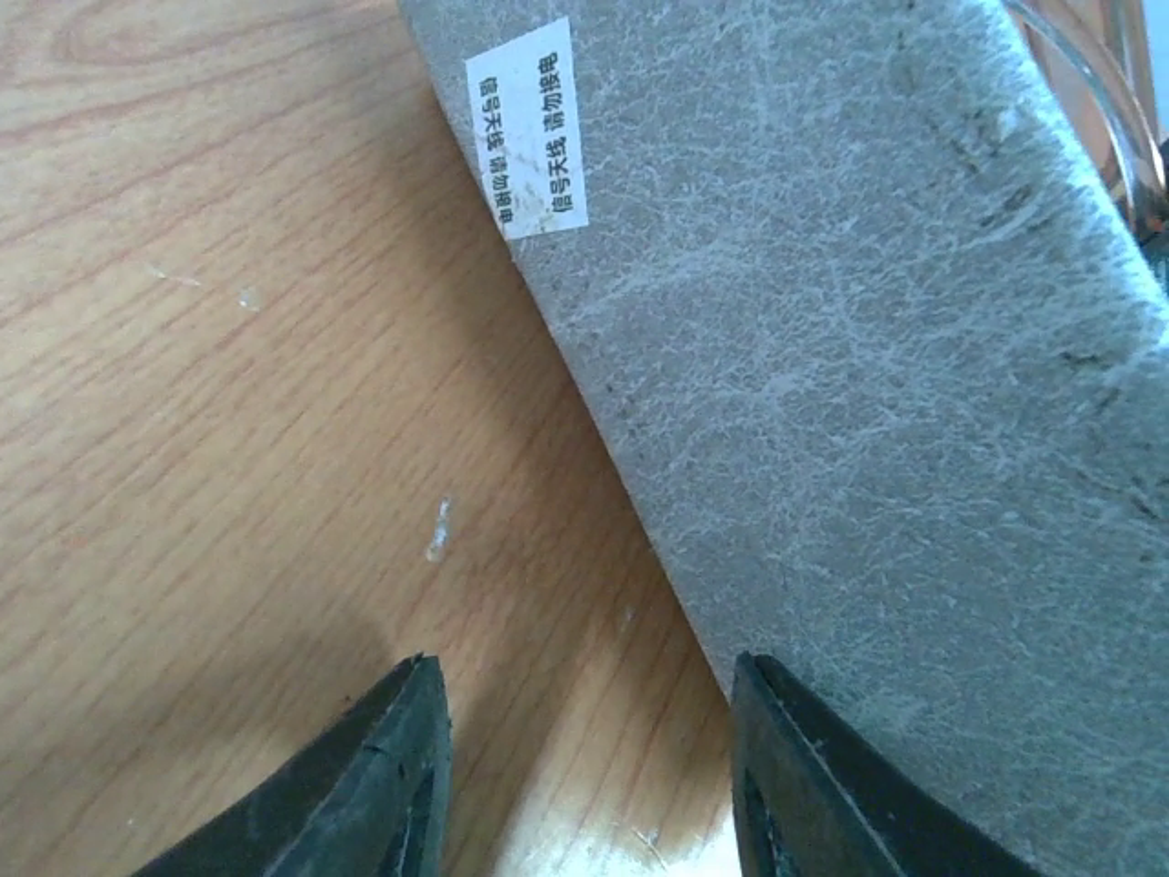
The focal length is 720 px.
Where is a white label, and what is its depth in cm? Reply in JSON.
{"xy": [521, 83], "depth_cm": 9.7}
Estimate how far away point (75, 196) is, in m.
0.097
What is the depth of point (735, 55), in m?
0.078
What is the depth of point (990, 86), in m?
0.064
